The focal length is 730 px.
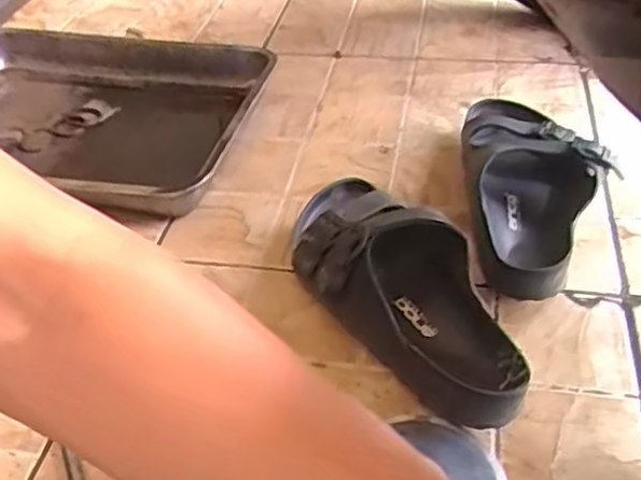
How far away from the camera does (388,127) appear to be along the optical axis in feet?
2.644

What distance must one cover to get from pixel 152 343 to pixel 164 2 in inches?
38.03

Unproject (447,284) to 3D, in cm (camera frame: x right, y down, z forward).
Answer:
(9.4, 3.3, 53.7)

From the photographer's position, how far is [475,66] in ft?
2.970

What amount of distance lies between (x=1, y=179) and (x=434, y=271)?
0.360 metres

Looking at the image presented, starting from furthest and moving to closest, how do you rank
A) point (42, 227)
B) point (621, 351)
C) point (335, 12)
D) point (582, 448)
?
point (335, 12) > point (621, 351) > point (582, 448) > point (42, 227)

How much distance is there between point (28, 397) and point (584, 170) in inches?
20.19

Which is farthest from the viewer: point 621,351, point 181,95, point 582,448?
point 181,95

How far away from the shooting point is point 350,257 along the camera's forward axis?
52.9 cm

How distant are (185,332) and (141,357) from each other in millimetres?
18

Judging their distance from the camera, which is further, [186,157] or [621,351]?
[186,157]

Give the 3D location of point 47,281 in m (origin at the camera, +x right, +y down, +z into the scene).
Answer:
(-0.091, 0.014, 0.244)

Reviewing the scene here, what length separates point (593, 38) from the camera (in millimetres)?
482

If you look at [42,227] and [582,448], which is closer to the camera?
[42,227]

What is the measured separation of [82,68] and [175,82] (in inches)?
5.11

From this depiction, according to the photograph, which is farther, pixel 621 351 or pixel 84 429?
pixel 621 351

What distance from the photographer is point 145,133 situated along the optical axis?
0.893 m

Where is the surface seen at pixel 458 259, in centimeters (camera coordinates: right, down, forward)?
(10.1, 1.5, 53.0)

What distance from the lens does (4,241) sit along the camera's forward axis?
0.237m

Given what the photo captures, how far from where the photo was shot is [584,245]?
62.8 cm

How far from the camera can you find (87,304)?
24.8 centimetres

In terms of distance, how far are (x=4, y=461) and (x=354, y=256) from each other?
278mm

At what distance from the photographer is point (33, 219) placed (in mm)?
245
